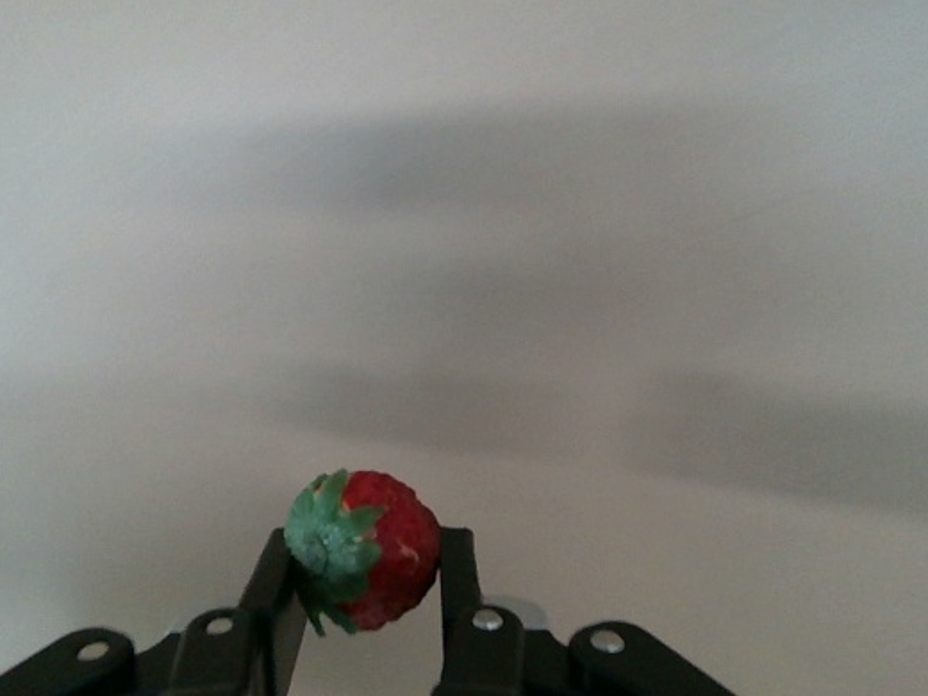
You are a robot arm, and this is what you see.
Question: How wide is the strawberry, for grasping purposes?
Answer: ~3.0 cm

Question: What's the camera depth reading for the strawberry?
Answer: ~14.2 cm

